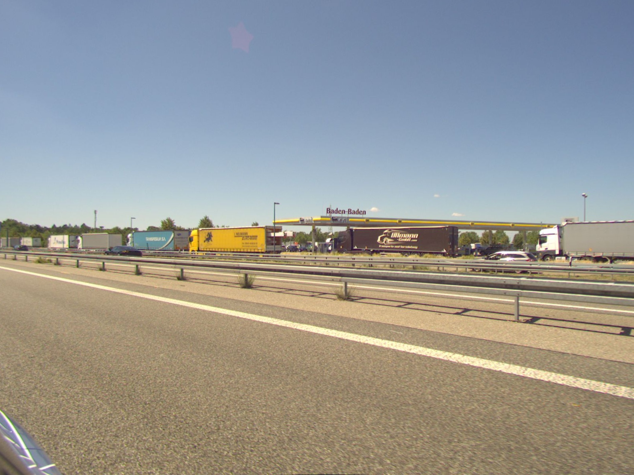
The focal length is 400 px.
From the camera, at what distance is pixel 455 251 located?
44841 mm

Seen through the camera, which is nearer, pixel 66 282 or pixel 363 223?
pixel 66 282

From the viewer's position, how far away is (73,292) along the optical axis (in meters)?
11.9

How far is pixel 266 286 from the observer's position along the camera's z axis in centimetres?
1304

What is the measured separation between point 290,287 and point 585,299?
8.33 metres

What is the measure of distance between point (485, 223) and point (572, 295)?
2566 inches

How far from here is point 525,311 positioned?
312 inches

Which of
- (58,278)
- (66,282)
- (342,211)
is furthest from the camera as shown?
(342,211)

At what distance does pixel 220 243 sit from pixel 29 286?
1458 inches

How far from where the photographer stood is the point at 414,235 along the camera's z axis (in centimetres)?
4642

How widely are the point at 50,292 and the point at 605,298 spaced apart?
13.6 meters

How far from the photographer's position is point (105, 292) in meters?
11.7

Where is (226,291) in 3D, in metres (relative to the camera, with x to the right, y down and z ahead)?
(-2.64, 1.53, 11.58)

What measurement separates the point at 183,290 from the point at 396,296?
6.27 metres

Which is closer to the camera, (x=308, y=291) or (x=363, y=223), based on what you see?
(x=308, y=291)

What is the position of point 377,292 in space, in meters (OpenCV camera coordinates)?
(1.72, 1.53, 11.28)

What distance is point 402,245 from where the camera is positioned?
156 feet

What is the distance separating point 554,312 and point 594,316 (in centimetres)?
68

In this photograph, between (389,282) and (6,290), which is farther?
(6,290)

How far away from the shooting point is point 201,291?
37.8 feet

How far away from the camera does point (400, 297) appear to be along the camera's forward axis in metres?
10.1

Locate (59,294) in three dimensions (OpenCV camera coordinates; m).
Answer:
(-7.29, 1.57, 11.42)

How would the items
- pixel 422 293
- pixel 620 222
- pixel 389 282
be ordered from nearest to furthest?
pixel 389 282, pixel 422 293, pixel 620 222
